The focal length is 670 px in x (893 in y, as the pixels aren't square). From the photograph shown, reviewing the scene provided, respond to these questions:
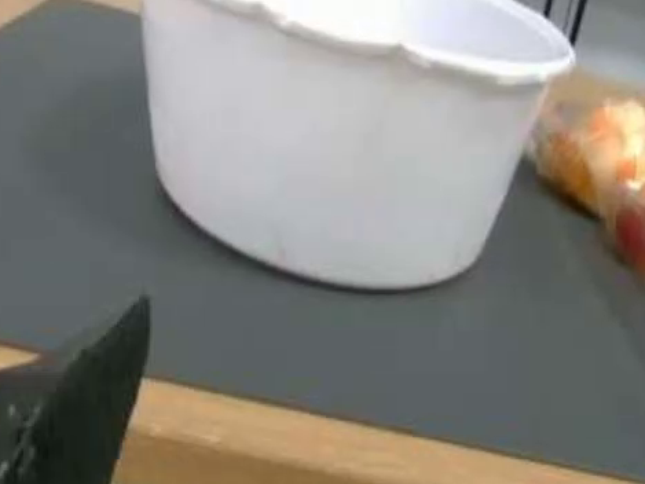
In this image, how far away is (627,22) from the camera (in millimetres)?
2887

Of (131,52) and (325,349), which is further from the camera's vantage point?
(131,52)

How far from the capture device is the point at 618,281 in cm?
39.3

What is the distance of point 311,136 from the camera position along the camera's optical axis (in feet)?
0.950

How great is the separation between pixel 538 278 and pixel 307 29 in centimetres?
18.7

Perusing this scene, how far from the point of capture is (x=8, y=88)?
43.1 centimetres

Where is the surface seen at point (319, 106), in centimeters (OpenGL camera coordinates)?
(-0.1, 4.1, -28.3)

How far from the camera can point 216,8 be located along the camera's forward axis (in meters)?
0.278

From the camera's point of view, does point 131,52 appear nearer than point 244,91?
No

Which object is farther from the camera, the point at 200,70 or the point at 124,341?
the point at 200,70

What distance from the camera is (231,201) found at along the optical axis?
0.313 metres

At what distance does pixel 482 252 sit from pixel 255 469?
20.0 cm

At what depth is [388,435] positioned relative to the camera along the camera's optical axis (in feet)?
0.834

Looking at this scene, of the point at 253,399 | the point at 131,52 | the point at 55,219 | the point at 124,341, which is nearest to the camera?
the point at 124,341

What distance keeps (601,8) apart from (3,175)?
2945mm

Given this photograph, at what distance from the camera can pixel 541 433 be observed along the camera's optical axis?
0.271 m

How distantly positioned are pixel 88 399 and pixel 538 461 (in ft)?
0.669

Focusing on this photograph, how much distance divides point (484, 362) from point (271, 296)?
0.101 m

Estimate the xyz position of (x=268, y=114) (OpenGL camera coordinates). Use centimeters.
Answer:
(-2.2, 3.9, -28.9)

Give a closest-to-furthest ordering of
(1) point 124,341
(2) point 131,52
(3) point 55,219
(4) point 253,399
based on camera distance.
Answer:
1. (1) point 124,341
2. (4) point 253,399
3. (3) point 55,219
4. (2) point 131,52

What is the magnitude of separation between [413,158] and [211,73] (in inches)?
3.55

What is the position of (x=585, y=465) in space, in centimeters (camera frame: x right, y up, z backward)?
(10.7, -6.8, -26.1)

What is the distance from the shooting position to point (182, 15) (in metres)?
0.289
